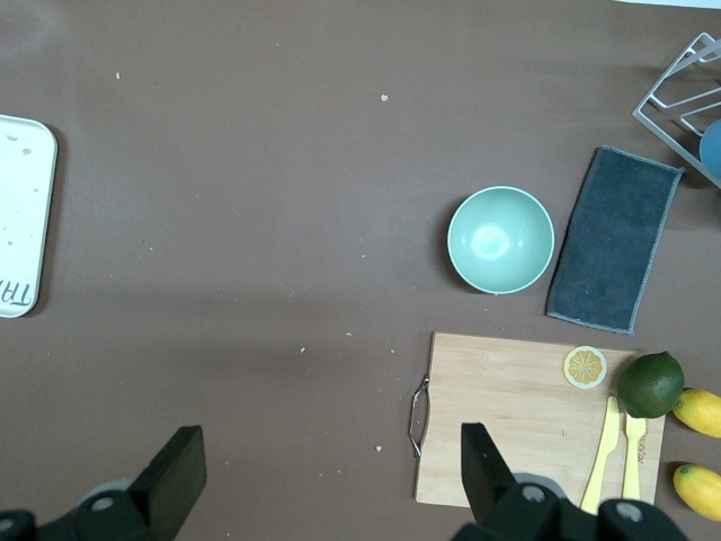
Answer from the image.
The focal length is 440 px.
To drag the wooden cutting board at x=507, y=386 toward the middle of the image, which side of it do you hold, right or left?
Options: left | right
left
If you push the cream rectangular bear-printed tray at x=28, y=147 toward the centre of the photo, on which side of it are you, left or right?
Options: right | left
left
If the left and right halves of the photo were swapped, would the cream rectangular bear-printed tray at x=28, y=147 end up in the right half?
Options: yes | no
yes
